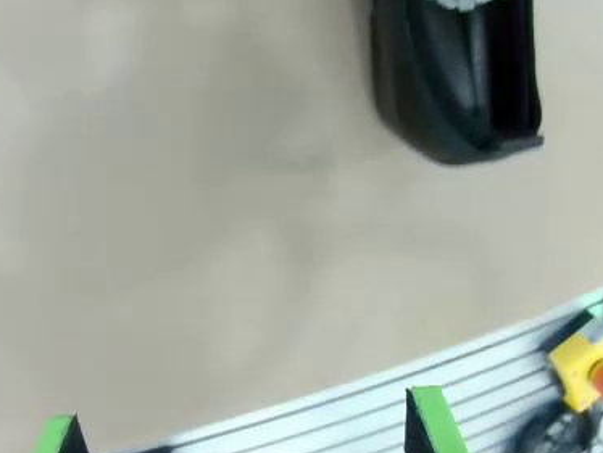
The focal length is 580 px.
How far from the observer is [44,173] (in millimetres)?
292

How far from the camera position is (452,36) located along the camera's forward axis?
25.2cm

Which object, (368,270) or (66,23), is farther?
(368,270)

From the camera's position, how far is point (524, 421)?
2.130 ft

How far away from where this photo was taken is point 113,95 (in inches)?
11.42

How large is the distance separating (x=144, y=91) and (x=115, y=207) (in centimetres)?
6.6

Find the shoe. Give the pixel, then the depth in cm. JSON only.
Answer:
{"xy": [455, 18], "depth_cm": 25.6}

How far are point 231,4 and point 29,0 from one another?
105 millimetres

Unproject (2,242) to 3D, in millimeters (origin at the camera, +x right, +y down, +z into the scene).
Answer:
(-166, 8, 297)

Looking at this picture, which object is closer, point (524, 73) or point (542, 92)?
point (524, 73)

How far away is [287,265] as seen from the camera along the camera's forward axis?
0.347 m

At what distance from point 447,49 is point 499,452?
569 millimetres

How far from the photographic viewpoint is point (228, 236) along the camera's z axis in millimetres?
331

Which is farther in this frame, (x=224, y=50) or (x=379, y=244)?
(x=379, y=244)

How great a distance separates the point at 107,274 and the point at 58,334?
0.163ft

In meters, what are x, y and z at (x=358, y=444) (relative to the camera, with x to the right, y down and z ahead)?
(0.064, 0.229, 0.590)

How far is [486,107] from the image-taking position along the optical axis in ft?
0.870

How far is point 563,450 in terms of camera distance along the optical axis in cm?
64.9
